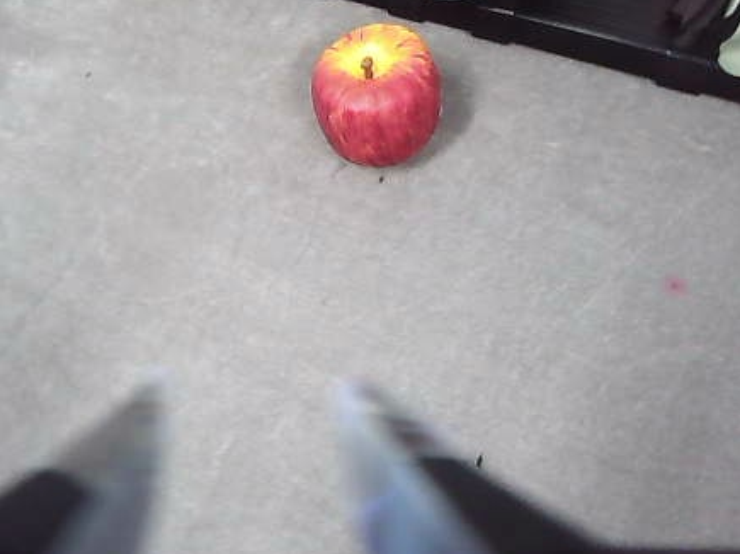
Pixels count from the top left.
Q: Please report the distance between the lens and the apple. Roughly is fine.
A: approximately 397 mm
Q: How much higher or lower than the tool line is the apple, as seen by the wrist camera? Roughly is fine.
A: up by 12 mm
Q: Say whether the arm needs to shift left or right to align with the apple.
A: right
